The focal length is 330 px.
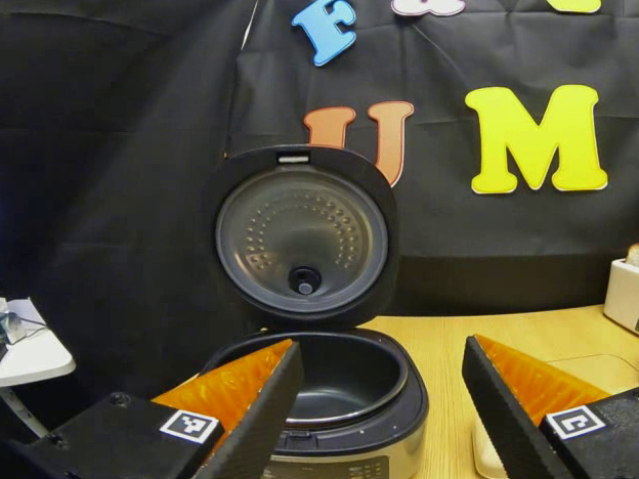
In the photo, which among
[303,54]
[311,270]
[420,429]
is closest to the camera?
[420,429]

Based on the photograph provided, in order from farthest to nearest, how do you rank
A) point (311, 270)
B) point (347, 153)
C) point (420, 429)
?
point (311, 270) → point (347, 153) → point (420, 429)

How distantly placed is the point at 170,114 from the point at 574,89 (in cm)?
109.3

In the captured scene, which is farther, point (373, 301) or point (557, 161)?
point (557, 161)

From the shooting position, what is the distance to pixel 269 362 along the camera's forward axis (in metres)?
0.132

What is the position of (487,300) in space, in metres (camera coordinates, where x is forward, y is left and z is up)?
(0.707, -0.402, -0.180)

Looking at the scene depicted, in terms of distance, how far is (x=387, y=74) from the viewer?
0.756 metres

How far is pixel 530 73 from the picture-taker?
0.552 m

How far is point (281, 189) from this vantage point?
1.097ft

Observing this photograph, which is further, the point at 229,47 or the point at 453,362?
the point at 229,47

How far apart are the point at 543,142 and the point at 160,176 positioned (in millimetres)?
999

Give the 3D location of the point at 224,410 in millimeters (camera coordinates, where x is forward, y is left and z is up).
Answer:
(90, 34, -64)

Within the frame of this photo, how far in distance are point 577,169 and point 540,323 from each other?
41.6 cm

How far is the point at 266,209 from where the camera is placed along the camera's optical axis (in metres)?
0.349

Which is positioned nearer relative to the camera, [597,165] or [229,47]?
[597,165]

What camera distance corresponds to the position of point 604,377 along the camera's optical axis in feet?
1.044

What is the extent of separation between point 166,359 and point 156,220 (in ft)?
1.517

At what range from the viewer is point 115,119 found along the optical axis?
71.0 cm

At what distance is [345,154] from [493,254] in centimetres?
55.2

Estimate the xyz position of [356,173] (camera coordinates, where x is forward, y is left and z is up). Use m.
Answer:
(0.312, -0.036, 0.074)

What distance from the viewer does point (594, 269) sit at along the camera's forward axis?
1.852 ft

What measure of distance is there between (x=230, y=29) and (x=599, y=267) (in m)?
1.412

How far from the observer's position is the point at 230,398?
100mm
